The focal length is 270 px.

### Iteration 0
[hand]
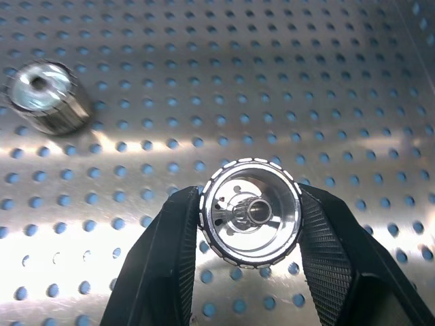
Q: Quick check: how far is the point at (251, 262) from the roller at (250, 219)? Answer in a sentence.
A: It comes to 1.4 centimetres.
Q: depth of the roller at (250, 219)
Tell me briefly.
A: Somewhere near 9.0 centimetres.
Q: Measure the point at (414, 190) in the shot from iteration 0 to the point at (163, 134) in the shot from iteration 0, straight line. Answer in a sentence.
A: My estimate is 17.7 centimetres.
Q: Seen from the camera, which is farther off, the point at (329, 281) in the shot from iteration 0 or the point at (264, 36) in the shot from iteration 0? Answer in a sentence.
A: The point at (264, 36) in the shot from iteration 0, it's more distant.

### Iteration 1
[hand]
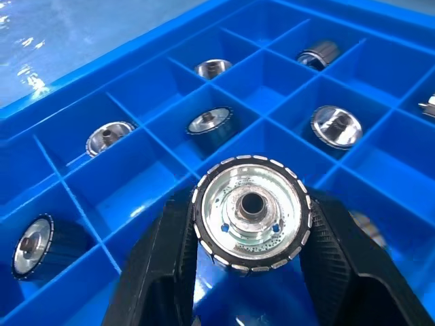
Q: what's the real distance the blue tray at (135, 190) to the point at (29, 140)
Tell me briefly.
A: Best guess: 7.0 centimetres.
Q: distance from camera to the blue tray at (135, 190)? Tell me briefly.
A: Depth: 17.2 centimetres.
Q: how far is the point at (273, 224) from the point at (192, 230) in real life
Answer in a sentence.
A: That's roughly 2.3 centimetres.

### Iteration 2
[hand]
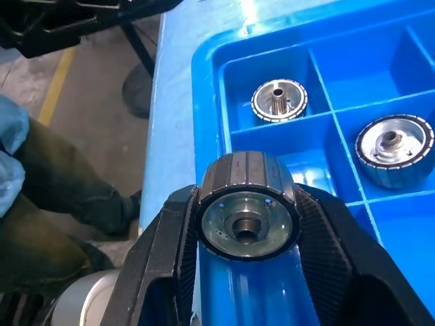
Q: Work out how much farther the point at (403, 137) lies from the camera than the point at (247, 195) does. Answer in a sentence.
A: The gap is 4.5 centimetres.
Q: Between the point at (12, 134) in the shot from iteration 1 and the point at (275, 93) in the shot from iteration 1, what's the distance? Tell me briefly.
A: 17.6 centimetres or so.
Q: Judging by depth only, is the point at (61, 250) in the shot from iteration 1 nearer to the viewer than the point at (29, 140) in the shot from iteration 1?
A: yes
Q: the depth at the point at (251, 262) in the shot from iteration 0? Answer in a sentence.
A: That's 9.0 centimetres.
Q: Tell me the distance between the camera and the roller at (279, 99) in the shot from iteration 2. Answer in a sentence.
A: That's 15.7 centimetres.
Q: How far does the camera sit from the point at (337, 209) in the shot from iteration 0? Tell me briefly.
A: About 7.8 centimetres from the camera.
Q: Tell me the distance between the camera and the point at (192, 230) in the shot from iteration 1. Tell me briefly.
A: Approximately 7.7 centimetres.
